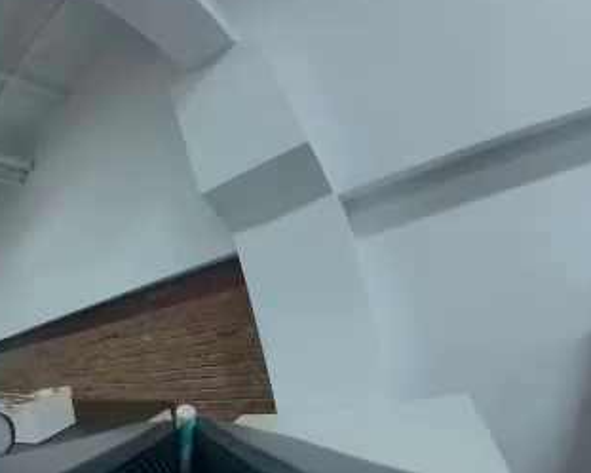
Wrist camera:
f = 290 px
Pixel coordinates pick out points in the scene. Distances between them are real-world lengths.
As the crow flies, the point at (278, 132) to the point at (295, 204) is 250 mm.
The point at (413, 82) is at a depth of 1006 mm.
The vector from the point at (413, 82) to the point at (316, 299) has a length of 824 mm.
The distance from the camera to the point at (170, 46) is 902 mm.
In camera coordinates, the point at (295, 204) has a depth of 1032 mm.
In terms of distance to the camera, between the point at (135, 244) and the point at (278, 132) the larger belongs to the point at (135, 244).
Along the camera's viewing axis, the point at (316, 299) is 985 mm out.
